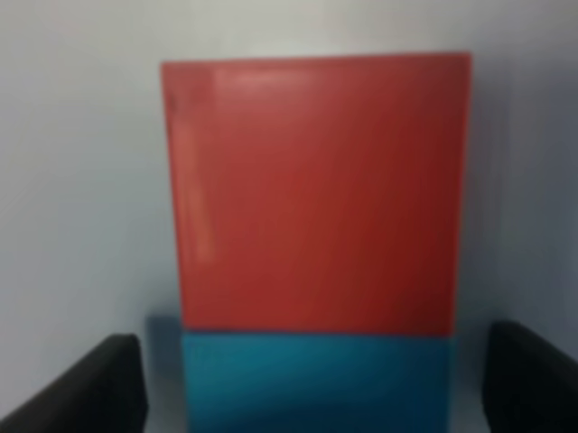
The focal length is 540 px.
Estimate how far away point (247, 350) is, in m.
0.10
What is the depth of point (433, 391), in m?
0.10
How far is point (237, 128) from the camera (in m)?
0.08
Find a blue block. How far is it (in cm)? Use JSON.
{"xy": [316, 384], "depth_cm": 9.6}
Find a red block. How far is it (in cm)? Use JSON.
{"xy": [316, 188], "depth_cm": 8.6}
